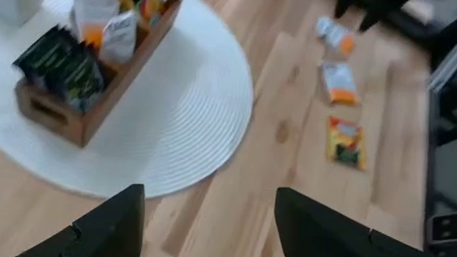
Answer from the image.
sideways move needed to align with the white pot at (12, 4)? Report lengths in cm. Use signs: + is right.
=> -20.6
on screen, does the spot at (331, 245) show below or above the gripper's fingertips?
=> below
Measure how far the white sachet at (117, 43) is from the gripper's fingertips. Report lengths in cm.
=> 30.1
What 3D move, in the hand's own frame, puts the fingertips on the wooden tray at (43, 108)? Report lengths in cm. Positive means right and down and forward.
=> (-15.8, 2.1, 22.6)
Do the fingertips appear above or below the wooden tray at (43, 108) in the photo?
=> below
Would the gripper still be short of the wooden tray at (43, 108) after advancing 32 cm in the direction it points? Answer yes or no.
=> no
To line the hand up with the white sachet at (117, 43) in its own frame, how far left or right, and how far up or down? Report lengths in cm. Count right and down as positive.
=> (-9.0, -3.9)
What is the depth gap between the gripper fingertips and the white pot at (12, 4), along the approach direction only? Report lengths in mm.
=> 293
